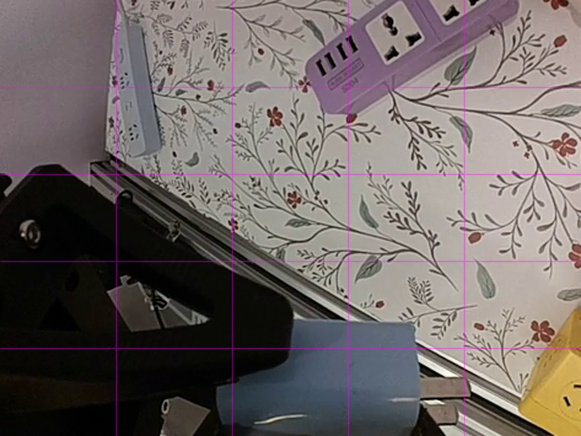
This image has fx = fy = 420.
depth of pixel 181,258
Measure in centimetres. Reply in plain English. The estimated depth of pixel 181,258 from the camera is 8.9 cm.
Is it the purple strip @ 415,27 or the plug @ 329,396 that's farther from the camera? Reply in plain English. Between the plug @ 329,396 and the purple strip @ 415,27, the one that lies farther from the camera is the purple strip.
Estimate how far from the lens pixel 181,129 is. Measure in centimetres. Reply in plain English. The distance from the camera to pixel 181,129 is 47.3 cm.
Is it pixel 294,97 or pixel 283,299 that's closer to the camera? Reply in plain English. Pixel 294,97 and pixel 283,299 differ in depth, and the closer of them is pixel 283,299.
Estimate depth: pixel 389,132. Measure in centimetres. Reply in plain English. Relative to the camera, pixel 389,132 sits at a depth of 30.5 cm.
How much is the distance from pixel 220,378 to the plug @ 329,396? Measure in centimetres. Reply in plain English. The distance of pixel 220,378 from the plug @ 329,396 is about 2.2 cm.
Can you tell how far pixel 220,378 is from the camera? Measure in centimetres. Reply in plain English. The distance from the camera to pixel 220,378 is 7.6 cm.
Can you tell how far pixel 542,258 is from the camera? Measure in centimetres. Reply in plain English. Along the camera's viewing axis, pixel 542,258 is 24.8 cm out.
